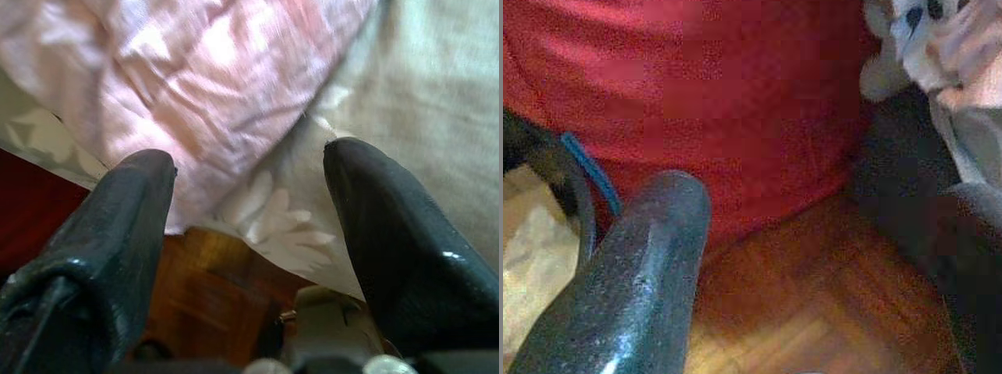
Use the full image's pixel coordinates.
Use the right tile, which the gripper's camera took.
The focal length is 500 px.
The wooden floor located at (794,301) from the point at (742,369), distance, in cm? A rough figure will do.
11 cm

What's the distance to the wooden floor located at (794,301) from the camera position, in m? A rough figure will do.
0.65 m

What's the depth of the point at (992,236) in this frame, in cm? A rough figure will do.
8 cm

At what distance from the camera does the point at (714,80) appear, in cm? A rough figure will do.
43 cm

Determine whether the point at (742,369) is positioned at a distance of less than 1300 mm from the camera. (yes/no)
yes

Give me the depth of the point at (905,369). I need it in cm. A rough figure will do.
60 cm

